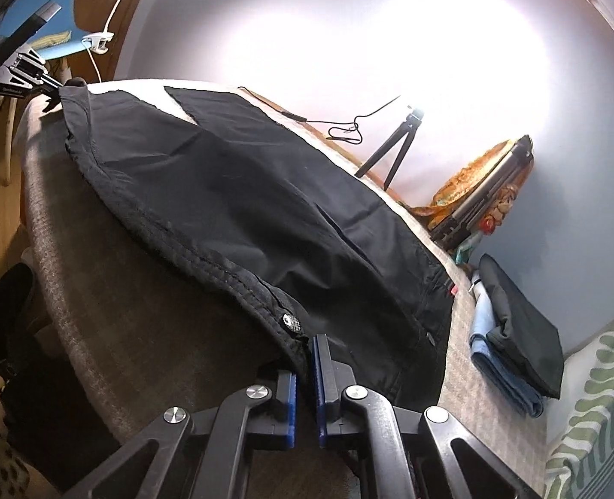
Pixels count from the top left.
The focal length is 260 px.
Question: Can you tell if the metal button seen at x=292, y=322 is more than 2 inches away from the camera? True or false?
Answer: true

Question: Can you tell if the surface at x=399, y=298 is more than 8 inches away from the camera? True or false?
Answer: true

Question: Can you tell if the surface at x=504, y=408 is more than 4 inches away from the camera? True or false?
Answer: true

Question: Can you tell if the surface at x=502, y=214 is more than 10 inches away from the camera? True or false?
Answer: true

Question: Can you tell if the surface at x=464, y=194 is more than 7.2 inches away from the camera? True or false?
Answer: true

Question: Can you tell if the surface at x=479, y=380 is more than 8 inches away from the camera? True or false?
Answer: true

